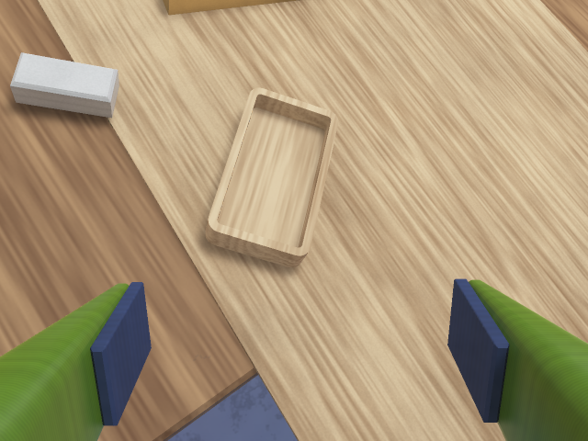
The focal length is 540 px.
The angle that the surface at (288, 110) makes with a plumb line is 0 degrees.
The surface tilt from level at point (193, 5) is 90 degrees.
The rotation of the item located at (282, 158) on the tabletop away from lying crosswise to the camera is 78 degrees.
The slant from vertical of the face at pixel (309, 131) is 90 degrees.
